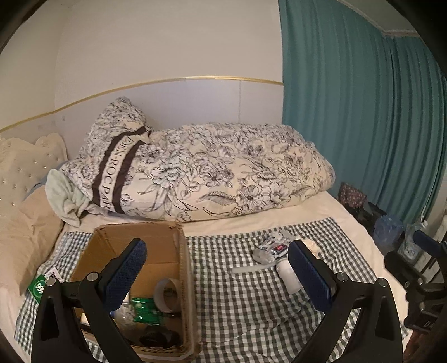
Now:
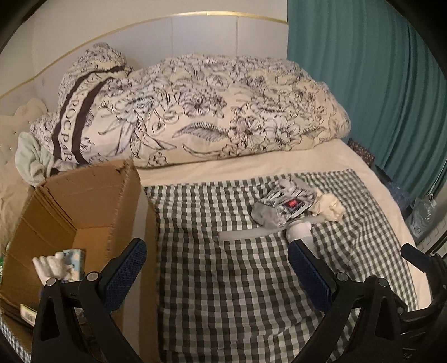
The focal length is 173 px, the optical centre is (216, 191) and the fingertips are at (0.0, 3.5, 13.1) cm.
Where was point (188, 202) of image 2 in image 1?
[209, 248]
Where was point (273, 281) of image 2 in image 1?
[268, 297]
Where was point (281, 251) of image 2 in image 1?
[273, 279]
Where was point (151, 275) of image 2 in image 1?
[192, 292]
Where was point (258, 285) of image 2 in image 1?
[258, 299]
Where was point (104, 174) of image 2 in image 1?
[158, 229]
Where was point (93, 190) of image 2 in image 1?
[146, 238]
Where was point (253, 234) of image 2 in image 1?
[254, 269]
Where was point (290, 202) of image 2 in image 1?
[278, 247]
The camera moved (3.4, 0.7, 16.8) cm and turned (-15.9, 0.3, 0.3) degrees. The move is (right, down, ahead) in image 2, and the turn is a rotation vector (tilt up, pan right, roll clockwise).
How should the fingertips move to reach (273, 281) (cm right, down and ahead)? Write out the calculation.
In image 1: (268, 297)
Lens distortion: too large to triangulate
Estimated depth ~ 23.6 cm
Right of the camera ~ 9.0 cm
Down from the camera ~ 14.2 cm
From the fingertips = (right, down, depth) - fingertips = (9.0, 14.2, 23.6) - (0.0, 3.5, 13.1) = (9.0, 10.7, 10.5) cm
Between the fingers? no
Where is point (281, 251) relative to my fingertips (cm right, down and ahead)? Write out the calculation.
In image 1: (273, 279)
Lens distortion: too large to triangulate
Estimated depth ~ 27.6 cm
Right of the camera ~ 11.5 cm
Down from the camera ~ 10.5 cm
From the fingertips = (right, down, depth) - fingertips = (11.5, 10.5, 27.6) - (0.0, 3.5, 13.1) = (11.5, 7.0, 14.5) cm
Between the fingers? no
